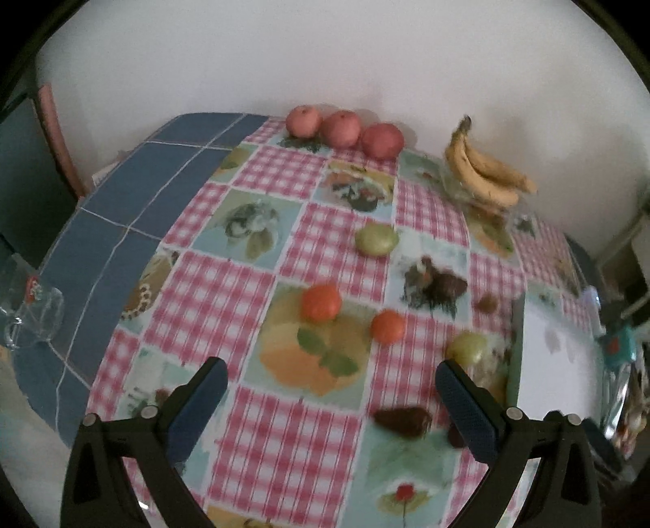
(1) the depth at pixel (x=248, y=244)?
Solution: Approx. 29.2 centimeters
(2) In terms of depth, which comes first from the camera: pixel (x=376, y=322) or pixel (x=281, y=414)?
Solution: Pixel (x=281, y=414)
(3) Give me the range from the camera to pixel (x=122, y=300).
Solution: Approx. 22.9 centimeters
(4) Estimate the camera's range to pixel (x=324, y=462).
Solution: Approx. 18.9 centimeters
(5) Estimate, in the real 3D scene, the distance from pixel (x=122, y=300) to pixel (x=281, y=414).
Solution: Approx. 23.4 centimeters
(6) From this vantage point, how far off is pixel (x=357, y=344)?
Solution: Approx. 25.2 centimeters
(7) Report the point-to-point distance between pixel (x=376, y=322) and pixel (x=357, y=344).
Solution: Approx. 3.1 centimeters
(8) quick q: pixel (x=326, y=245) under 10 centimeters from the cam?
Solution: No
